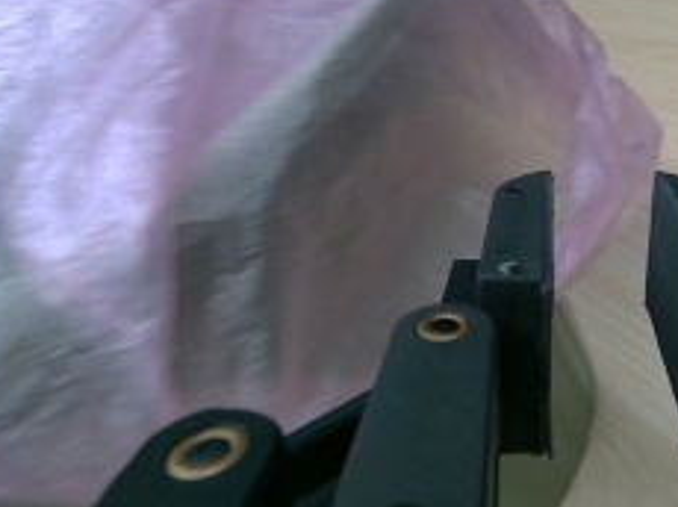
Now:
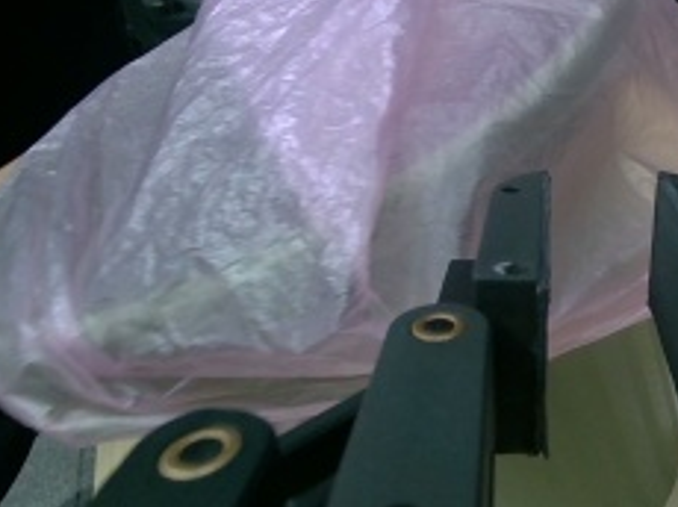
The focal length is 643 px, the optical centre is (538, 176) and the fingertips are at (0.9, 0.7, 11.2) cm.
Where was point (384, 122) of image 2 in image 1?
[172, 133]
